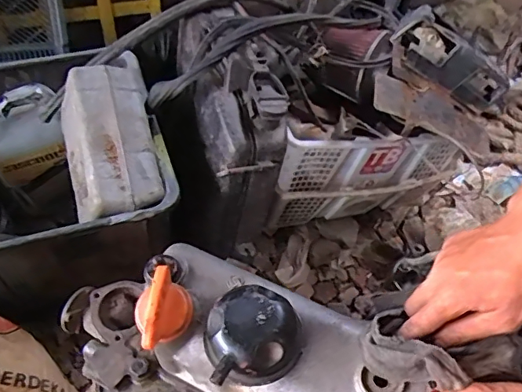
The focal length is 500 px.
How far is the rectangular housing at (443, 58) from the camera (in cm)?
101.6
